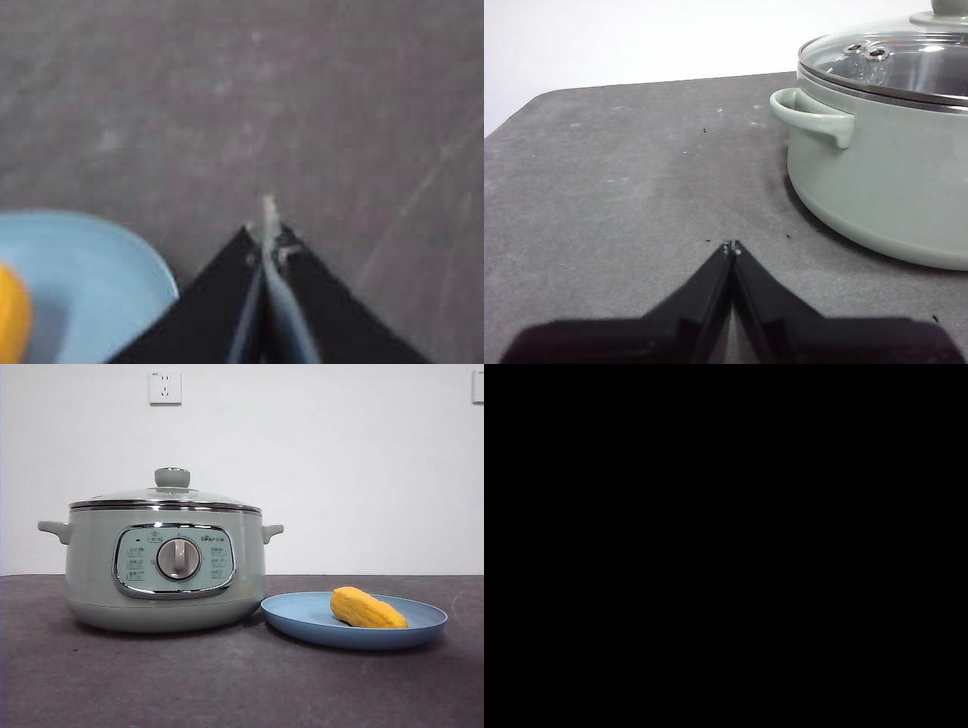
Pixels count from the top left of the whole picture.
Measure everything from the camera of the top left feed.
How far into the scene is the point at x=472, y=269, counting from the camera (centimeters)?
~35.1cm
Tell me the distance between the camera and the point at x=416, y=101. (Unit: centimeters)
~47.9cm
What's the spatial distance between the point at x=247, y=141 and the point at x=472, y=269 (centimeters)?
~16.7cm
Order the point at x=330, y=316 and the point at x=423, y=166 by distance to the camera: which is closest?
the point at x=330, y=316
